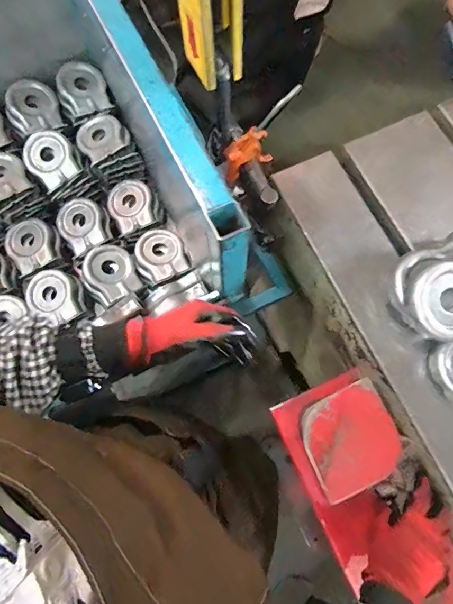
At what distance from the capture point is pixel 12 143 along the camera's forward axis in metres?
0.790

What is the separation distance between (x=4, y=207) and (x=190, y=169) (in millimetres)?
486

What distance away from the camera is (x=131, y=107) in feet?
2.565

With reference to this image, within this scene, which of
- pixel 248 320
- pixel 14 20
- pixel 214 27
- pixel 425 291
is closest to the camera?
pixel 214 27

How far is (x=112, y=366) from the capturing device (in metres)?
0.448

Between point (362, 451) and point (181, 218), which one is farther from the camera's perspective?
point (181, 218)

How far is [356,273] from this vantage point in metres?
0.551

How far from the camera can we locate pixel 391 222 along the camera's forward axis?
56.3 centimetres

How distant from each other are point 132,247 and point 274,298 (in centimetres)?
32.5

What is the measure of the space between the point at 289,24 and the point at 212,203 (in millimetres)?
635

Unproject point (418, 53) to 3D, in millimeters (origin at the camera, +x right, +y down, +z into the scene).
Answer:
(658, -852, 1289)

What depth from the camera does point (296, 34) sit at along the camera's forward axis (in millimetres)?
844

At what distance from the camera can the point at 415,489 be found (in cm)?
48.7

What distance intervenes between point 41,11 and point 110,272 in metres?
0.492

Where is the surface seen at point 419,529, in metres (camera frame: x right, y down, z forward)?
(0.234, 0.276, 0.458)

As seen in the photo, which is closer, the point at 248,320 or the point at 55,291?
the point at 55,291

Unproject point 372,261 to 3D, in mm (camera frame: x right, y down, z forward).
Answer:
(212, -59, 547)

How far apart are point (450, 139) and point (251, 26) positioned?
456 millimetres

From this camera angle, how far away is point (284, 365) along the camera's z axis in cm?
130.1

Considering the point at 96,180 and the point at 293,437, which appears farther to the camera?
the point at 96,180

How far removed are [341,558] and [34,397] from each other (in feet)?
1.492

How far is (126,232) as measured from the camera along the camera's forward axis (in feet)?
2.607

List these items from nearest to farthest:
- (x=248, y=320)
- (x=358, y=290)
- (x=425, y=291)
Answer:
(x=425, y=291) → (x=358, y=290) → (x=248, y=320)
